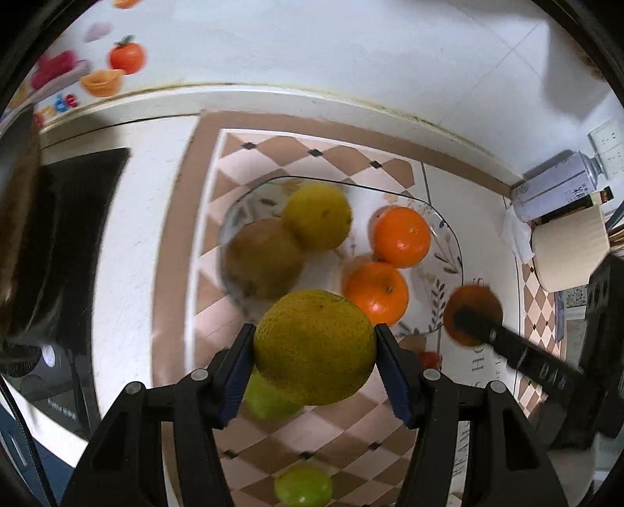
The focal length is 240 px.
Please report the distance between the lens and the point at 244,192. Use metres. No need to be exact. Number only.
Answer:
0.25
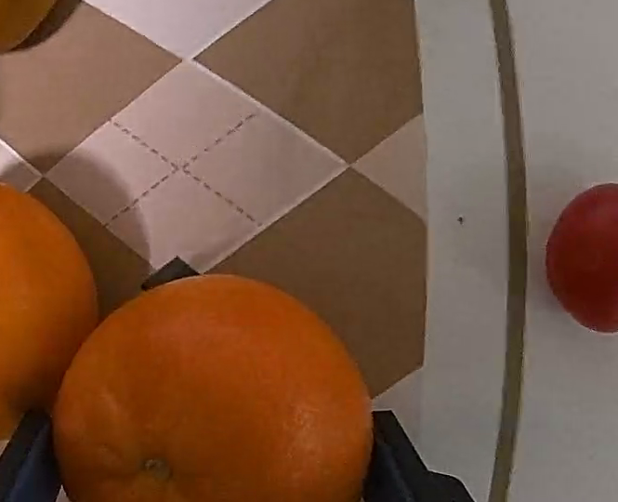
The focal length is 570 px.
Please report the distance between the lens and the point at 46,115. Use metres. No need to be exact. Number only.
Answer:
0.15
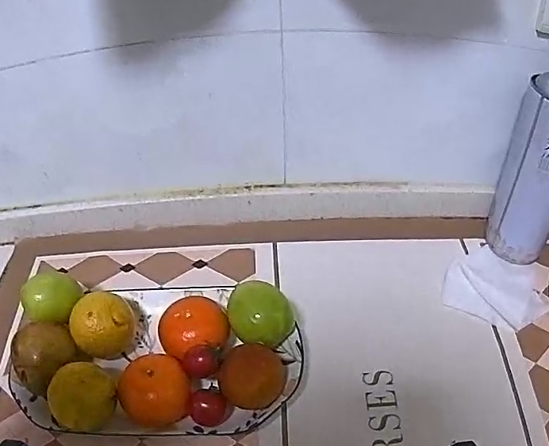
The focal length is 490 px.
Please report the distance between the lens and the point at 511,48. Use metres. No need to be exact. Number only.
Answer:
0.46
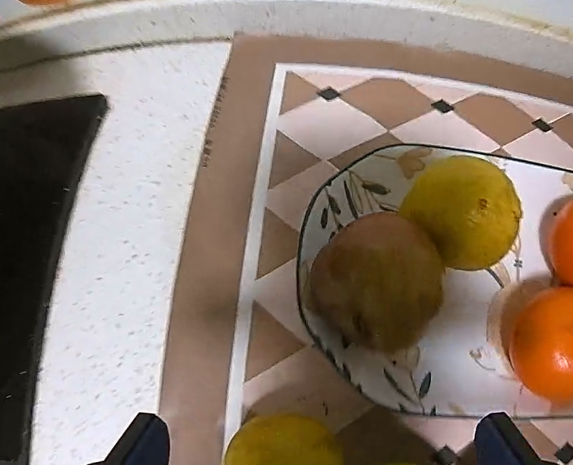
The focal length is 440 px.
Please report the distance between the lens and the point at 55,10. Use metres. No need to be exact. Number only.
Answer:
0.32
